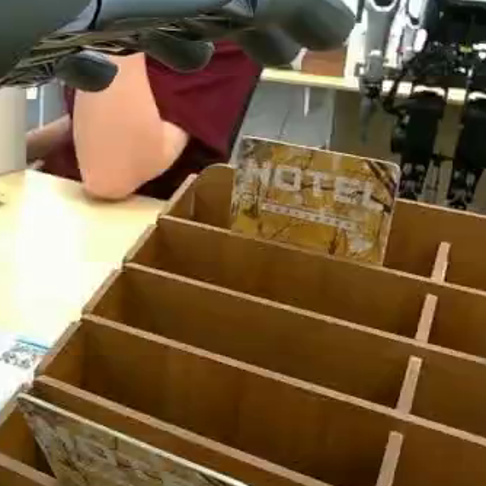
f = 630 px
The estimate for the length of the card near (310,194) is 59 mm.
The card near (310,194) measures 38 mm across.
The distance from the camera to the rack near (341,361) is 206 mm.
